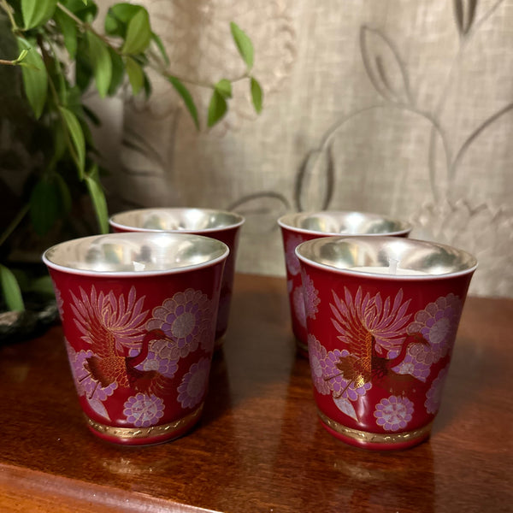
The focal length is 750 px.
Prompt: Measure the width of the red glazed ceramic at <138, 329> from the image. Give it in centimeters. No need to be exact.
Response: Approximately 8 cm.

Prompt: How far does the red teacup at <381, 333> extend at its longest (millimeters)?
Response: Approximately 83 mm.

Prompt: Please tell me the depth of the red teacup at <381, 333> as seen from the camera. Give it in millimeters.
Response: Approximately 286 mm.

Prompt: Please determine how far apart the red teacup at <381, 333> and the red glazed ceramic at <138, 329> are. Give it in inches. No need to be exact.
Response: Approximately 4 in.

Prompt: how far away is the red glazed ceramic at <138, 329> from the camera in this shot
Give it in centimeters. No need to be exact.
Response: Approximately 29 cm.

